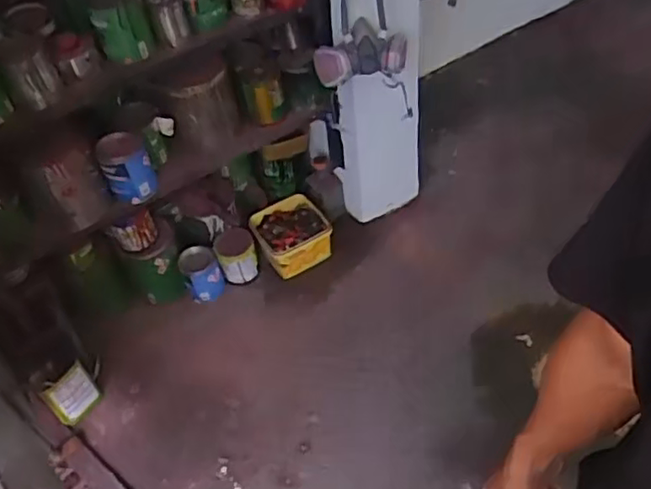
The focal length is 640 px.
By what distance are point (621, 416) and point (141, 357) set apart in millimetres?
1344

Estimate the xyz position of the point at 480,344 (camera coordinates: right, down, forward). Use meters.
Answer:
(0.397, 0.255, 1.619)

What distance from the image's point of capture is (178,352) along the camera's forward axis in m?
1.626

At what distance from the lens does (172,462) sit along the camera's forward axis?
146.3 cm

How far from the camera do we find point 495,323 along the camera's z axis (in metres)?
1.645

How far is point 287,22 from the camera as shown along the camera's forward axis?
1.420 metres

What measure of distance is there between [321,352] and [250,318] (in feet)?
0.714

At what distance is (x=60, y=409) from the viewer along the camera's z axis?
1510 millimetres

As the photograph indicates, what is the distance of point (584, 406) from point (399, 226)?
1.402 m

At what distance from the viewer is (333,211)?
1.829 metres

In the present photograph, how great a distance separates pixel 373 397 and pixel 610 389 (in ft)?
3.591

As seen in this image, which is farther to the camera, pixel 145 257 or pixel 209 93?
pixel 145 257

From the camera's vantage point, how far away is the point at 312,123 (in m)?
1.681

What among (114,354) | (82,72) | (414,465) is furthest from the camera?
(114,354)

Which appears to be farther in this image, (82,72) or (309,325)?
(309,325)

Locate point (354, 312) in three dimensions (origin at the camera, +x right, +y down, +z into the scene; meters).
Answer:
(0.080, 0.183, 1.716)

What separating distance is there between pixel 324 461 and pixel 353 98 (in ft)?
2.713

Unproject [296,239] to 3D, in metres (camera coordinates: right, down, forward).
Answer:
(-0.078, -0.012, 1.716)

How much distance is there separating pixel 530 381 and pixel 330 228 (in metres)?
0.658

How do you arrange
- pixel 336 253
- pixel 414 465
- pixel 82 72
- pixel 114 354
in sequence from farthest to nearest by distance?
pixel 336 253 → pixel 114 354 → pixel 414 465 → pixel 82 72

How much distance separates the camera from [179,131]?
1.533 metres

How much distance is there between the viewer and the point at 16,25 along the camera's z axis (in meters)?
1.284

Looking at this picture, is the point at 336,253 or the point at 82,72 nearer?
the point at 82,72
